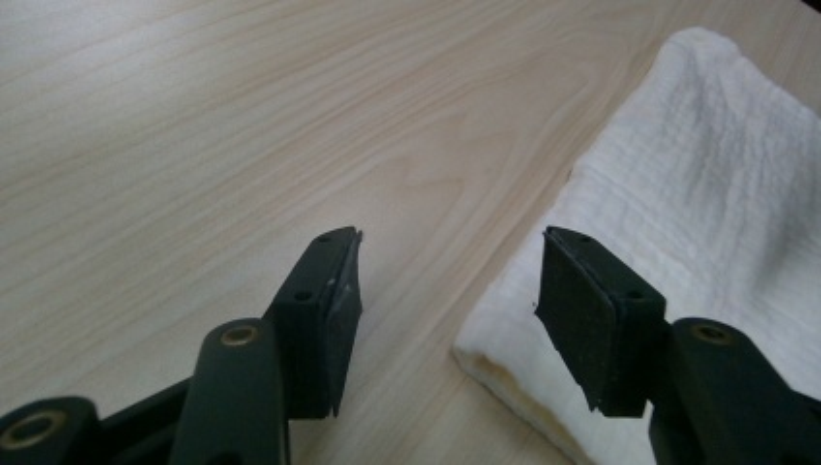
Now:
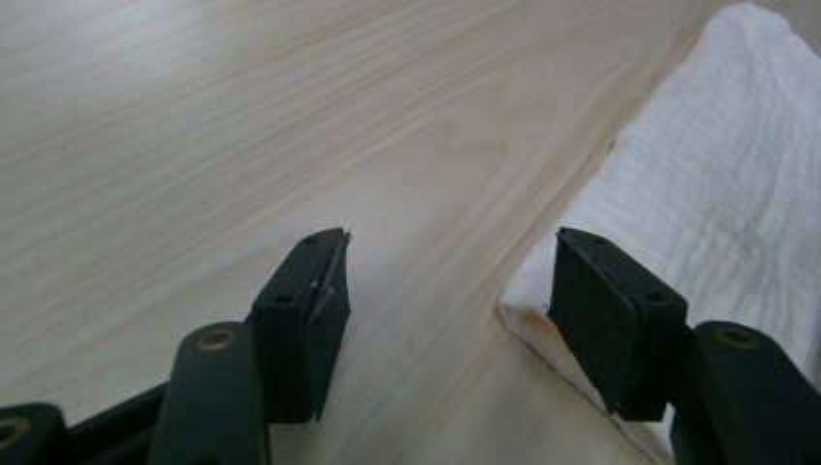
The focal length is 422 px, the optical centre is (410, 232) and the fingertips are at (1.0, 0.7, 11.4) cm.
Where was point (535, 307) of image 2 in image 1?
[485, 351]
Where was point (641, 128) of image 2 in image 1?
[596, 158]
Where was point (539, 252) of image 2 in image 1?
[493, 290]
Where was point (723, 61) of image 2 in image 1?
[674, 86]
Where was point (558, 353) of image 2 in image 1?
[514, 394]
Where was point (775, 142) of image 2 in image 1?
[725, 165]
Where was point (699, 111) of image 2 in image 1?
[653, 138]
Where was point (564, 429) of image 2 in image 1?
[523, 463]
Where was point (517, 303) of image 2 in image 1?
[469, 347]
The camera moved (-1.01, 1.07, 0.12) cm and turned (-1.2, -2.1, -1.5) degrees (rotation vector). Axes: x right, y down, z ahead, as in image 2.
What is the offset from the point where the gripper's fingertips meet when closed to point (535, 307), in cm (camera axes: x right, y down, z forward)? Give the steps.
Same point in image 1: (485, 351)
Lens distortion: small
With the camera's turn undone = (485, 351) rotated by (1.2, 2.1, 1.5) degrees = (498, 344)
Parallax in x = 498 - 535 = -37 px
Pixels from centre = 498 - 410 = 88 px
Depth = (focal length × move right - pixels from centre × move ahead) / parallax = (422 × (-1.01) - 88 × 0.12) / (-37) = (-426.22 - 10.56) / (-37) = -436.78 / (-37) = 11.8 cm
Right of the camera = (x - centre x) × depth / focal length = (535 - 410) × 11.8 / 422 = 3.5 cm
Down from the camera = (y - centre y) × depth / focal length = (307 - 232) × 11.8 / 422 = 2.1 cm
From the fingertips = (right, down, depth) - fingertips = (3.5, 2.1, 11.8) - (1.0, 0.7, 11.4) = (2.5, 1.4, 0.4) cm
Would closing now pinch that exact spot? maybe
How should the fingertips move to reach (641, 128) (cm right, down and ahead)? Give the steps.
Same point in image 1: (596, 158)
Lens distortion: small
With the camera's turn undone = (596, 158) rotated by (1.2, 2.1, 1.5) degrees = (618, 153)
Parallax in y = 153 - 128 = 25 px
Pixels from centre = 153 - 232 = -79 px
Depth = (focal length × move down - pixels from centre × move ahead) / parallax = (422 × 1.07 - (-79) × 0.12) / 25 = (451.54 - (-9.48)) / 25 = 461.02 / 25 = 18.4 cm
Right of the camera = (x - centre x) × depth / focal length = (641 - 410) × 18.4 / 422 = 10.1 cm
Down from the camera = (y - centre y) × depth / focal length = (128 - 232) × 18.4 / 422 = -4.5 cm
From the fingertips = (right, down, depth) - fingertips = (10.1, -4.5, 18.4) - (1.0, 0.7, 11.4) = (9.1, -5.2, 7.0) cm
Would closing now pinch that exact spot? no
